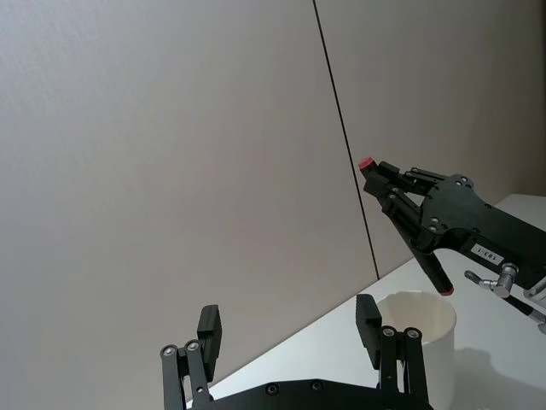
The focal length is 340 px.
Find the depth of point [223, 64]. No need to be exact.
approx. 44 cm
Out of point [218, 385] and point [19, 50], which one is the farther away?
point [218, 385]
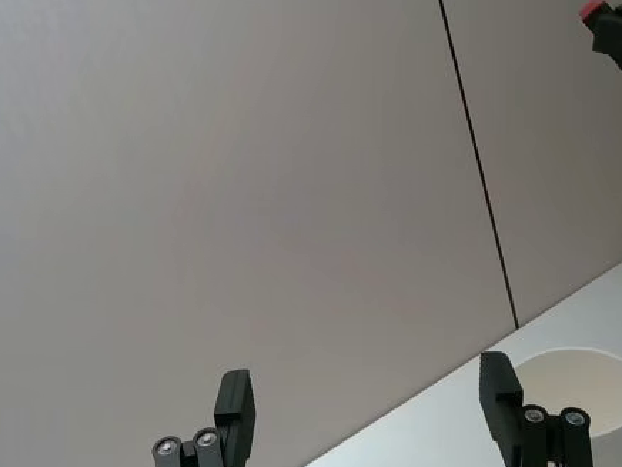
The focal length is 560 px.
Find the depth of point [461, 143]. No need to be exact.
approx. 54 cm
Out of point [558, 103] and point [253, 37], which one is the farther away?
point [558, 103]
